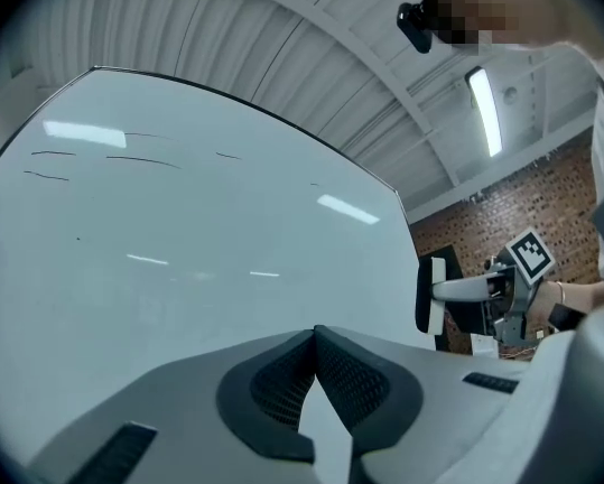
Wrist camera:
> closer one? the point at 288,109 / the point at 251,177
the point at 251,177
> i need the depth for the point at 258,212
25.7 cm
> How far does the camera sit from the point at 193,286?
16.9 cm
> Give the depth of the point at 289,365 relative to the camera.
7.5 cm
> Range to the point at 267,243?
24.4 cm
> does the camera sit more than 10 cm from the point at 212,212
yep
